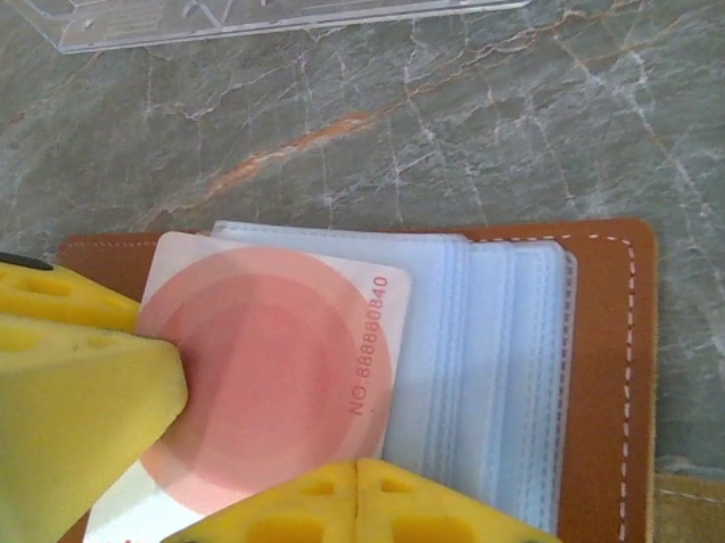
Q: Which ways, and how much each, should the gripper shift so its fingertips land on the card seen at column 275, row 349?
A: 18 mm left, then 16 mm up, then 21 mm forward.
